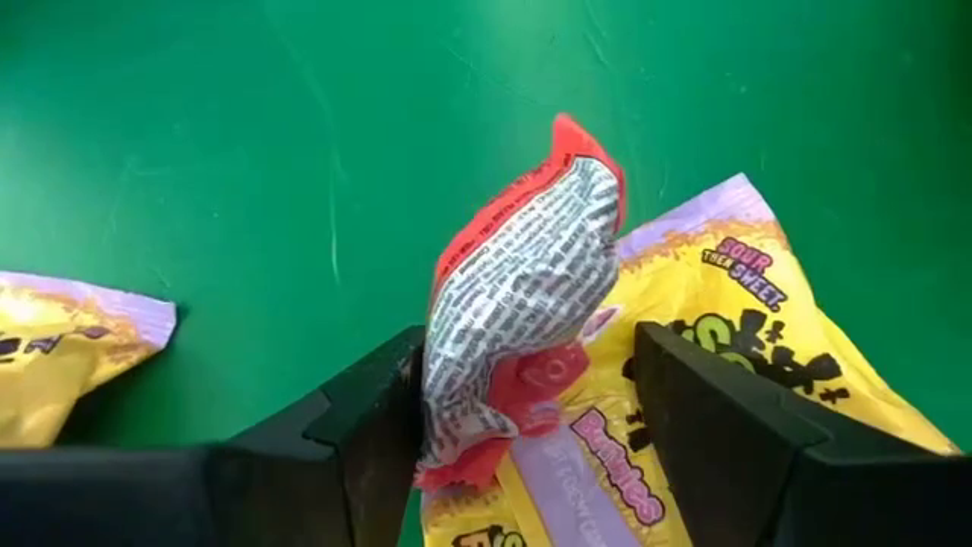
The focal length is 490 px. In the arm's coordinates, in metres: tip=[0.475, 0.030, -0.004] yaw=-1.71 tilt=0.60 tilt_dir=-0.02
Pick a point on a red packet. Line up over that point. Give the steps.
Red packet: at (442, 382)
Going straight down, the gripper lands at: (530, 355)
Offset right in the image ~ -0.015 m
Offset up in the image ~ -0.007 m
Image right, in the arm's axes = (cos(yaw), sin(yaw)) = (cos(-1.71), sin(-1.71)) = (-0.139, -0.990)
Image up, in the arm's axes = (-sin(yaw), cos(yaw)) = (0.990, -0.139)
Move = offset right * image right + offset up * image up = -0.015 * (-0.139, -0.990) + (-0.007) * (0.990, -0.139) = (-0.005, 0.016) m
New position = tip + move = (0.475, 0.030) + (-0.005, 0.016) = (0.470, 0.046) m
Distance to move = sqrt((-0.005)**2 + 0.016**2) = 0.017 m
Lined up already (within 0.02 m)? 0.017 < 0.02, so yes
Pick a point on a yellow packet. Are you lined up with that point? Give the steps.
Yellow packet: at (822, 338)
Going straight down, the gripper lands at: (530, 355)
Offset right in the image ~ 0.055 m
Offset up in the image ~ 0.002 m
Image right, in the arm's axes = (cos(yaw), sin(yaw)) = (cos(-1.71), sin(-1.71)) = (-0.139, -0.990)
Image up, in the arm's axes = (-sin(yaw), cos(yaw)) = (0.990, -0.139)
Move = offset right * image right + offset up * image up = 0.055 * (-0.139, -0.990) + 0.002 * (0.990, -0.139) = (-0.006, -0.055) m
New position = tip + move = (0.475, 0.030) + (-0.006, -0.055) = (0.469, -0.025) m
Distance to move = sqrt((-0.006)**2 + (-0.055)**2) = 0.055 m
Lined up (within 0.02 m)? 0.055 >= 0.02, so no
